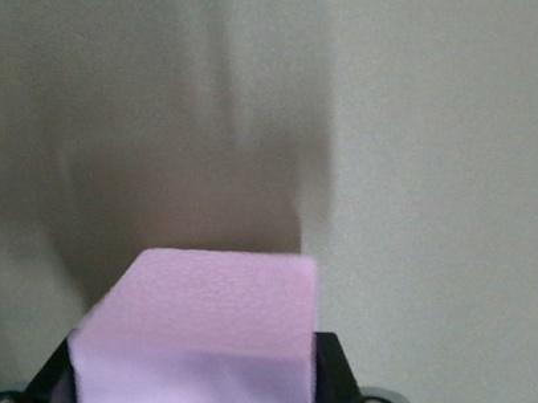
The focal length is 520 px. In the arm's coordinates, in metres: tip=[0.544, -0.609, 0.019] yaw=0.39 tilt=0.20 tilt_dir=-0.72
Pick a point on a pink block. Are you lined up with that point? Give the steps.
Pink block: pixel (199, 362)
Going straight down, the gripper lands at: (203, 369)
Offset right in the picture ≈ -0.002 m
Offset up in the picture ≈ 0.028 m
Picture right, in the arm's axes = (cos(yaw), sin(yaw)) = (cos(0.39), sin(0.39)) = (0.925, 0.380)
Picture up, in the arm's axes = (-sin(yaw), cos(yaw)) = (-0.380, 0.925)
Move = offset right * picture right + offset up * picture up = -0.002 * (0.925, 0.380) + 0.028 * (-0.380, 0.925) = (-0.012, 0.025) m
New position = tip + move = (0.544, -0.609) + (-0.012, 0.025) = (0.532, -0.584) m
Length of the move = sqrt((-0.012)^2 + 0.025^2) = 0.028 m
Lined up (within 0.02 m)? 0.028 >= 0.02, so no
